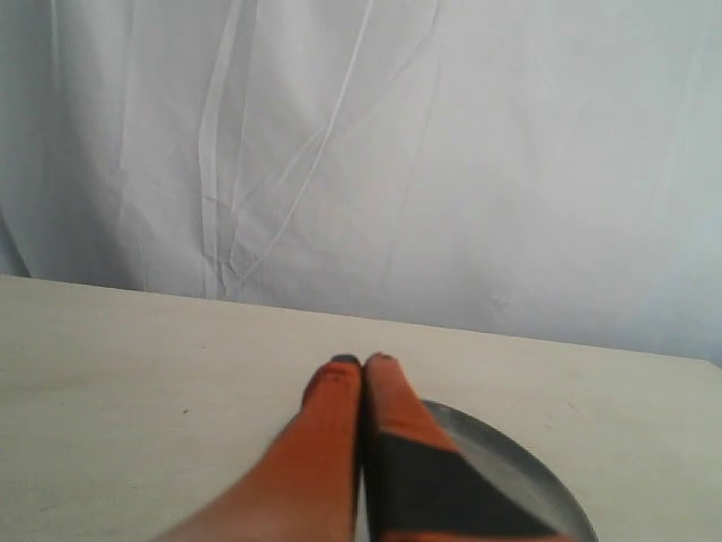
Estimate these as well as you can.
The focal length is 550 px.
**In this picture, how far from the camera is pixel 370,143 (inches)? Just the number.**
30.5

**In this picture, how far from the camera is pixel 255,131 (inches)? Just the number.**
29.1

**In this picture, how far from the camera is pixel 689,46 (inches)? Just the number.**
31.6

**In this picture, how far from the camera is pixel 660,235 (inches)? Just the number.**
35.6

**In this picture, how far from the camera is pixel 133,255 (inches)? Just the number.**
30.1

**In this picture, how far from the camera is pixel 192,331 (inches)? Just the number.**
23.9

